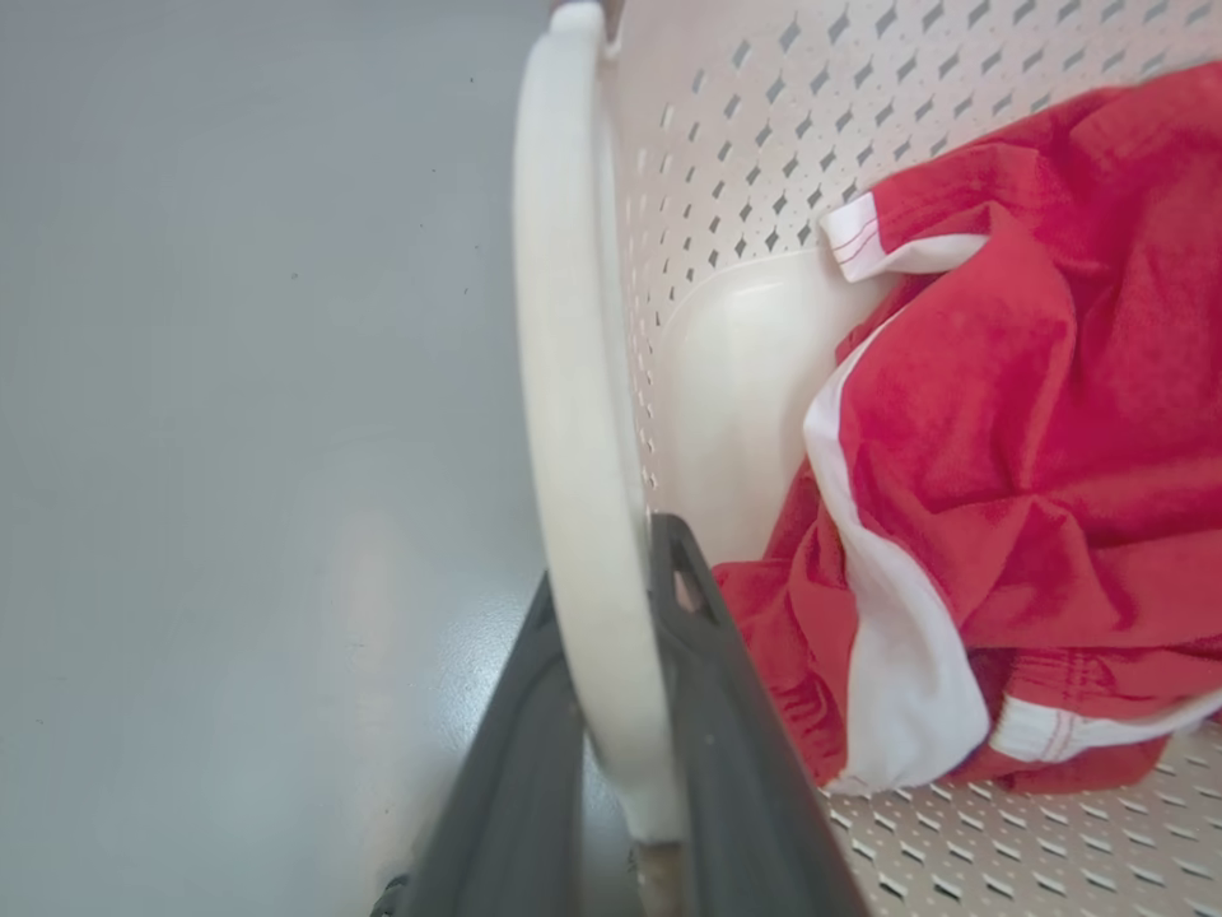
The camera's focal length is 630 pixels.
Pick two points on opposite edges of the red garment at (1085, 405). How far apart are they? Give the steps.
True size ≈ 19.5 cm
Edges: (1085, 96), (1085, 787)
Size in pixels = 787 - 96 = 691 px
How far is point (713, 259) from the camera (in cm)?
21.1
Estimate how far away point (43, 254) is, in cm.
36.3
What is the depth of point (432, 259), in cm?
39.0
